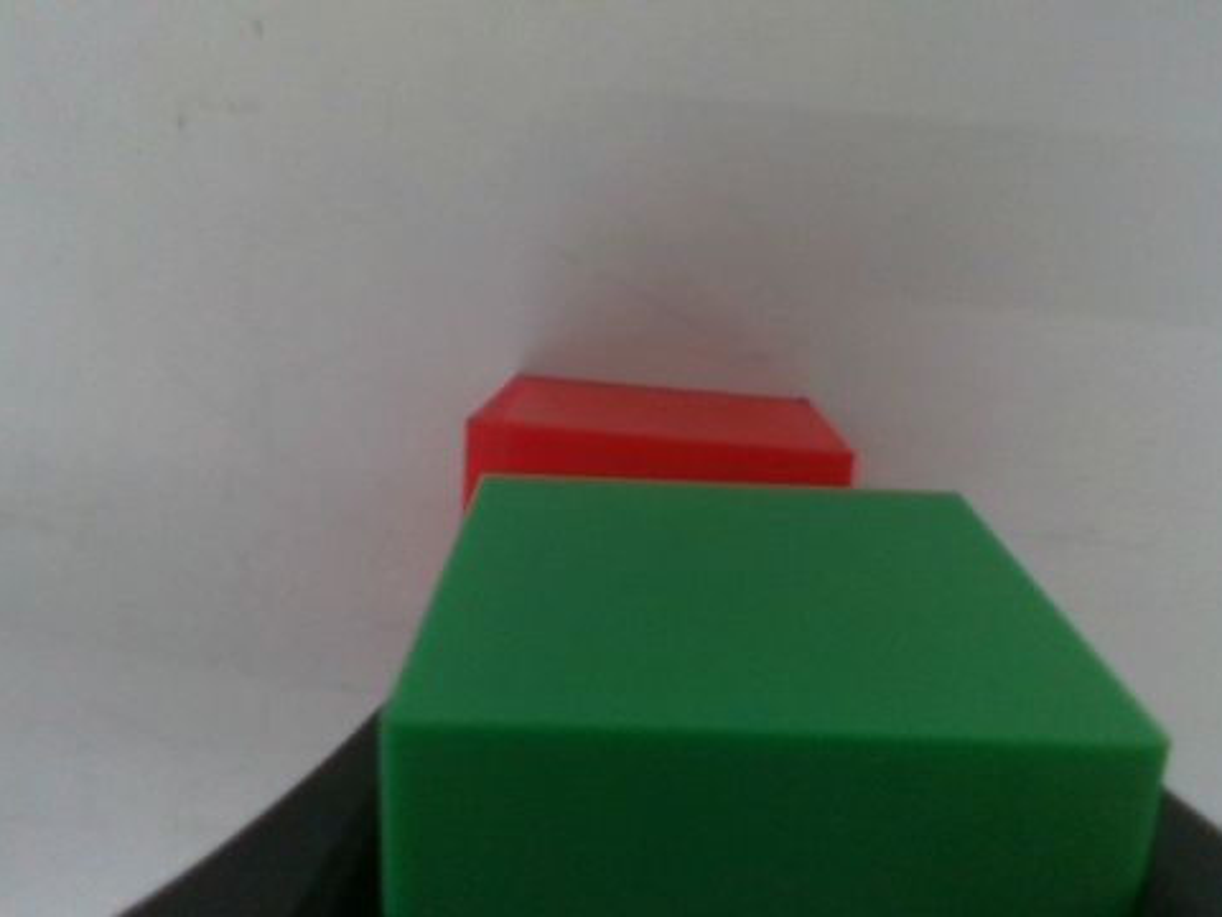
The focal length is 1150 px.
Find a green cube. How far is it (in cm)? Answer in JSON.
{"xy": [757, 704], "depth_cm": 8.5}
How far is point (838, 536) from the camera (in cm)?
12.1
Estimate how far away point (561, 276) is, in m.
0.189
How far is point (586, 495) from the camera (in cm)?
12.6
